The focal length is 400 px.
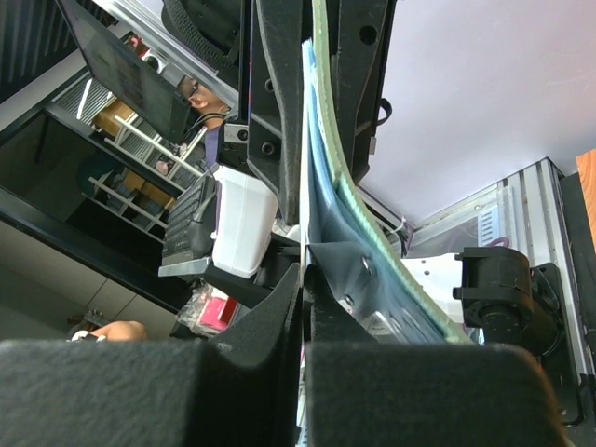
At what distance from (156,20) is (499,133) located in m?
0.576

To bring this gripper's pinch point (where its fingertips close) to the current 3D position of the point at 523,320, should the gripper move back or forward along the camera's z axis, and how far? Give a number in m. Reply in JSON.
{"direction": "forward", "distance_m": 0.237}

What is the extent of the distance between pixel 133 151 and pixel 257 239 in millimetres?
4213

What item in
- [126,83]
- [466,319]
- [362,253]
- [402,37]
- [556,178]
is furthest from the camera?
[126,83]

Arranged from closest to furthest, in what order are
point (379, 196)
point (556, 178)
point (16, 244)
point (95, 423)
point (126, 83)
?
point (95, 423), point (556, 178), point (126, 83), point (379, 196), point (16, 244)

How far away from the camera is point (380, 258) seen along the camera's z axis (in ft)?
0.298

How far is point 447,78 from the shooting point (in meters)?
0.579

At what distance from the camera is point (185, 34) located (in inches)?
10.54

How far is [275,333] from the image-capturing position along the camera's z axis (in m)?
0.083

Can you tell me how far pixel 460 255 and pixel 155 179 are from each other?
13.991 feet

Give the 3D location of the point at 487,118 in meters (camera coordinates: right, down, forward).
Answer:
(0.297, -0.164, 0.605)

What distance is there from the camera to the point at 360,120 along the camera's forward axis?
0.610 feet

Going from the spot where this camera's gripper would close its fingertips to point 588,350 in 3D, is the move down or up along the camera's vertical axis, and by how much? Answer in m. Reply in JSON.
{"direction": "down", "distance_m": 0.122}

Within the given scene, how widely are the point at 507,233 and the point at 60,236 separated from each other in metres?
3.986

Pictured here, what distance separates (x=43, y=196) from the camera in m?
4.033

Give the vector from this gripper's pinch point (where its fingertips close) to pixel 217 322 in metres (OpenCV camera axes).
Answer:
(-0.705, 0.856, 3.442)

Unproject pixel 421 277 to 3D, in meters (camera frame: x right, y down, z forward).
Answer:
(0.136, 0.059, 0.432)

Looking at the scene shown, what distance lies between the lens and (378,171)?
29.44 inches

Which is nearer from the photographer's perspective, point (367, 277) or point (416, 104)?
point (367, 277)

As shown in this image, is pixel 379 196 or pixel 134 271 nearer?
pixel 379 196

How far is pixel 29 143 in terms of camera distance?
4121 mm

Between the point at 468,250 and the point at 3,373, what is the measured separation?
443 millimetres

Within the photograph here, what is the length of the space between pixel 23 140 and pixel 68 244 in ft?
4.063

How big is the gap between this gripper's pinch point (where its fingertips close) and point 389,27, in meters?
0.110

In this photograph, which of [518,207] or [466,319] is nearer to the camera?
[466,319]

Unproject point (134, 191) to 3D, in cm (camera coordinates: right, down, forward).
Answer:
(-175.1, -34.8, 442.9)

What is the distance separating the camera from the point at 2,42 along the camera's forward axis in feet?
10.904
